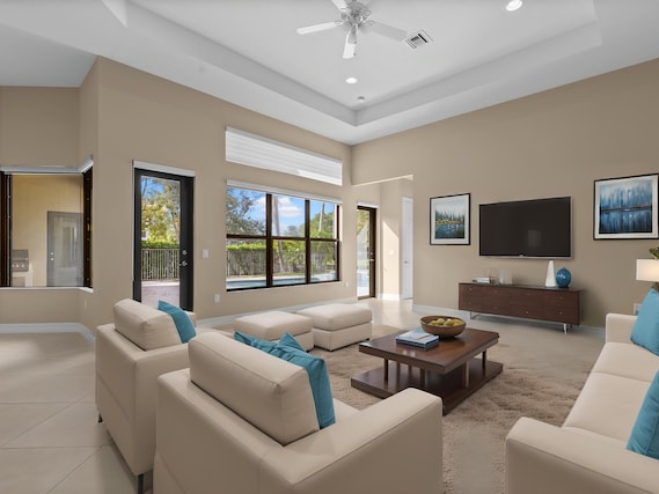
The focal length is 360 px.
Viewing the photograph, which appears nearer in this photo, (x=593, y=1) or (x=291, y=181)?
(x=593, y=1)

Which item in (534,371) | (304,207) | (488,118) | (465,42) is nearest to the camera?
(534,371)

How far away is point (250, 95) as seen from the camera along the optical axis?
5.33 meters

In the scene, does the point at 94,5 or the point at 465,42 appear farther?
the point at 465,42

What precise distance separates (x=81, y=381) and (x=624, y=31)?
250 inches

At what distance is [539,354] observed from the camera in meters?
3.78

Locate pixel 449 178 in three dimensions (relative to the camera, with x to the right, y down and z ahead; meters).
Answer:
(2.08, -1.18, 6.10)

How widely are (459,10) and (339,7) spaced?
137 centimetres

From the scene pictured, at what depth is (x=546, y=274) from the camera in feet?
16.6

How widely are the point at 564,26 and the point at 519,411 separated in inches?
167

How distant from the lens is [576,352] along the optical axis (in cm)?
386

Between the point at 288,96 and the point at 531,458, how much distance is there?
211 inches

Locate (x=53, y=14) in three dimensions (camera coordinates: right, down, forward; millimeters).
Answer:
(-2651, -2244, 3557)

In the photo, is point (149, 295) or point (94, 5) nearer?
point (94, 5)

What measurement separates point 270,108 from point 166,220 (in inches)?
93.9

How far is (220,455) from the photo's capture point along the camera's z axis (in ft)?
3.80

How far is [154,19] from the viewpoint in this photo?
159 inches

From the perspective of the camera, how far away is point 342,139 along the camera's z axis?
23.9ft

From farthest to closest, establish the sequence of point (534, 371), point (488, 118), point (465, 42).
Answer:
point (488, 118), point (465, 42), point (534, 371)

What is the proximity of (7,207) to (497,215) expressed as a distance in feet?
23.5

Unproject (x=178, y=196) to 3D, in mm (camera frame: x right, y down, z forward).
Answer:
(-2158, -734, 5239)

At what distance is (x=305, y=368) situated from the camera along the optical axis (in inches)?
48.1

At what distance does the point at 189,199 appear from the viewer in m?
5.27
